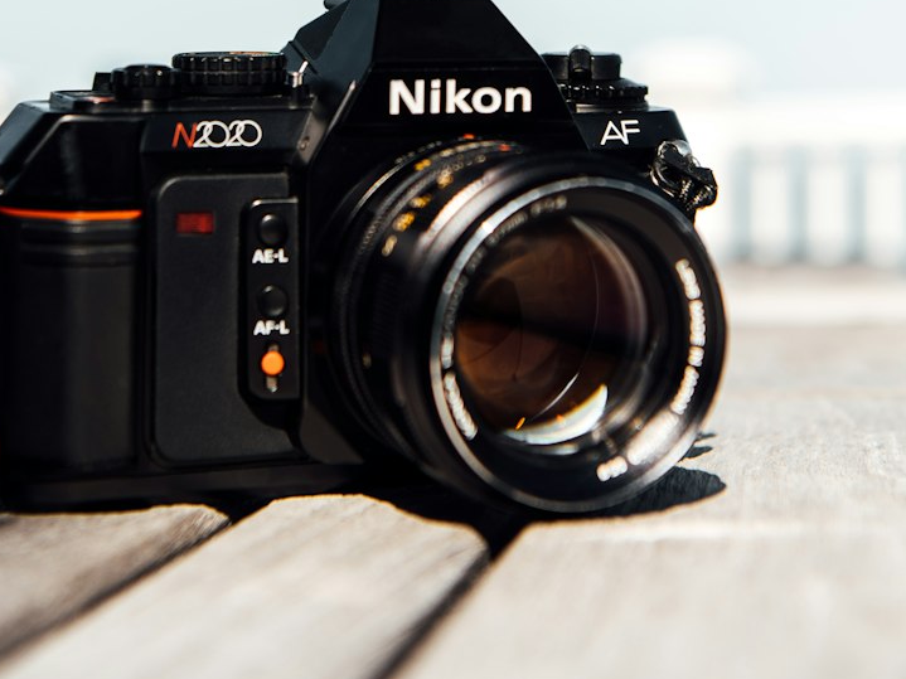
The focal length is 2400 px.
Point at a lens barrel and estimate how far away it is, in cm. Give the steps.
Location: (528, 324)
Opposite edges: (349, 233), (701, 416)
Size in pixels = sqrt((701 - 349)^2 + (416 - 233)^2) = 397 px
Physical size ≈ 7.2 cm
Distance from the camera = focal length * physical size / size in pixels = 2400 * 7.2 / 397 = 43.5 cm
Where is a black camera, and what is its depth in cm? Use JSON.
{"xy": [332, 276], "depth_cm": 44.7}
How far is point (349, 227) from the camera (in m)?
0.448
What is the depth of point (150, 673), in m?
0.352
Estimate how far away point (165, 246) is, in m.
0.444
